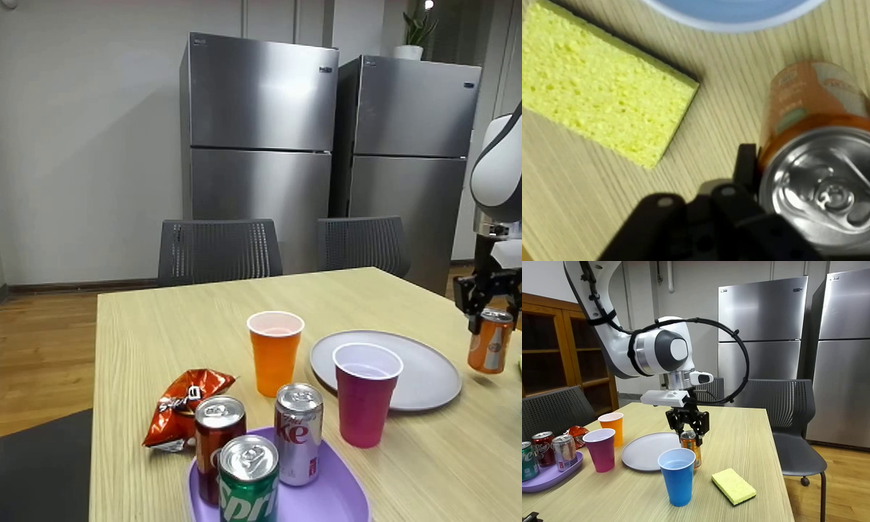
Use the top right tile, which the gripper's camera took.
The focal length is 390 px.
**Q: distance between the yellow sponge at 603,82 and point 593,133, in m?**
approximately 0.037m

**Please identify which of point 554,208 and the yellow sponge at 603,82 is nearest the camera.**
the yellow sponge at 603,82

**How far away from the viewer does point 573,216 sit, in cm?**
approximately 33.4cm

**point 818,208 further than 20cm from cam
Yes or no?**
no

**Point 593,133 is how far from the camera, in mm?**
approximately 272mm

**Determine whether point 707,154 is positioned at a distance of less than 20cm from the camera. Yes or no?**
no

